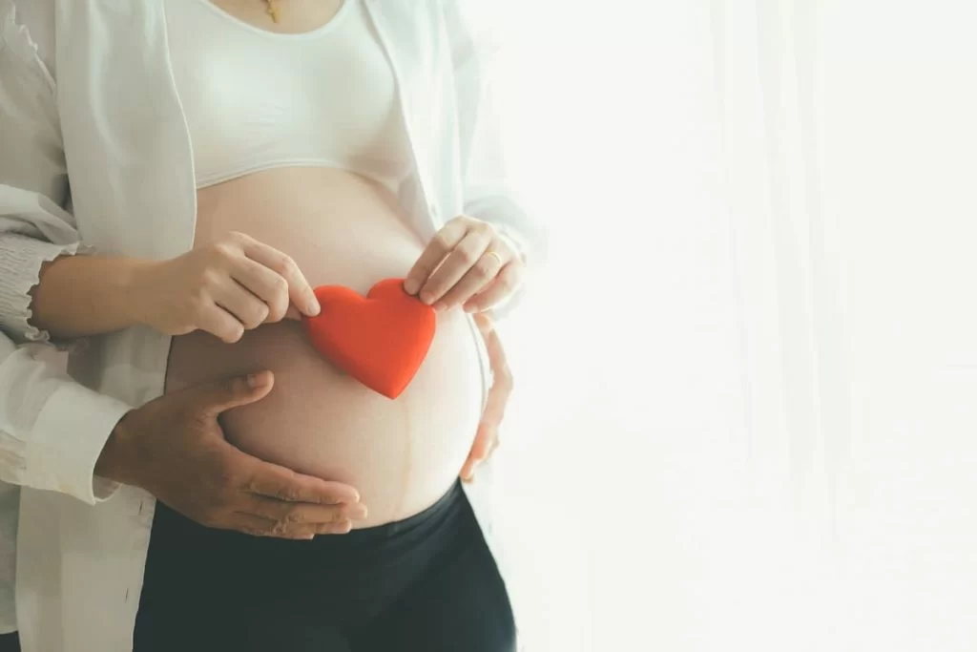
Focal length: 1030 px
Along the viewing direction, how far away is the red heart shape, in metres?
0.756 m
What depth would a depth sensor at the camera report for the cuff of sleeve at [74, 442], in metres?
0.751 m
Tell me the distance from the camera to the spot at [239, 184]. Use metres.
0.853 m
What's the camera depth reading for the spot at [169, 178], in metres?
0.805 m
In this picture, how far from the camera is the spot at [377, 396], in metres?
0.777 m
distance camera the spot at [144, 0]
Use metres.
0.819 m
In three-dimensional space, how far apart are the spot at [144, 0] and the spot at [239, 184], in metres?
0.160 m
